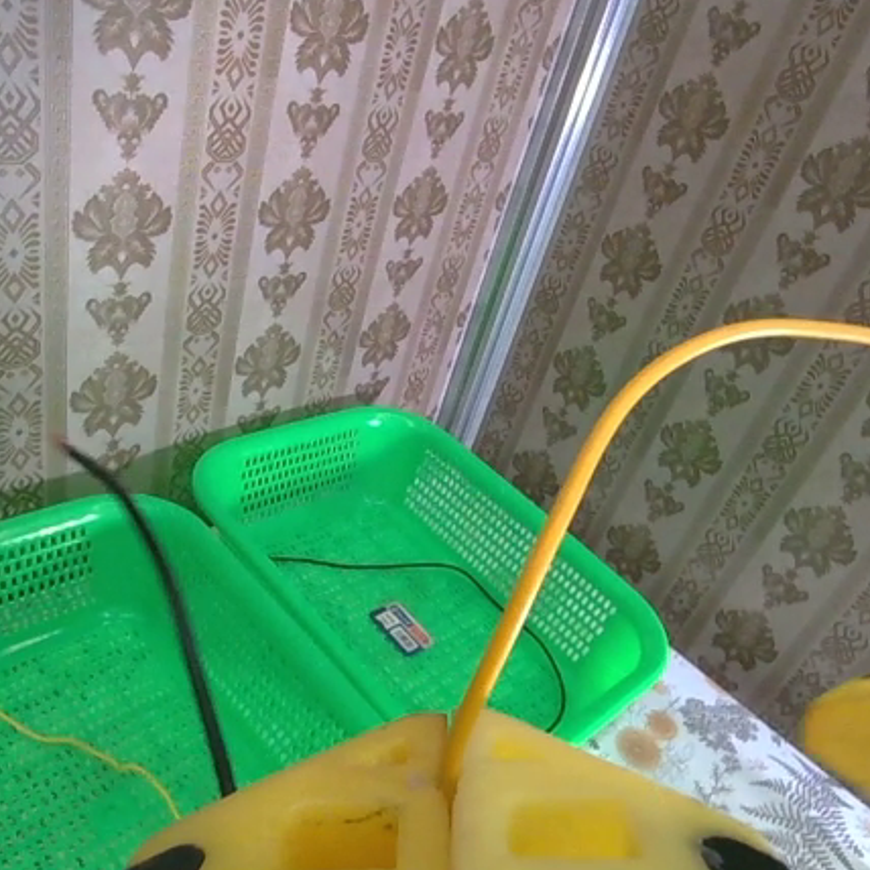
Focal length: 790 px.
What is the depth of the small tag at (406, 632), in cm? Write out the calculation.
Real size ≈ 5.3 cm
Opposite edges: (382, 608), (424, 650)
Size in pixels = sqrt((424 - 382)^2 + (650 - 608)^2) = 59 px
Distance = focal length * real size / size in pixels = 790 * 5.3 / 59 = 71.0 cm
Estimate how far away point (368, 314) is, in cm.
74.7
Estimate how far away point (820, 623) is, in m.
0.729
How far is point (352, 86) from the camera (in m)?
0.580
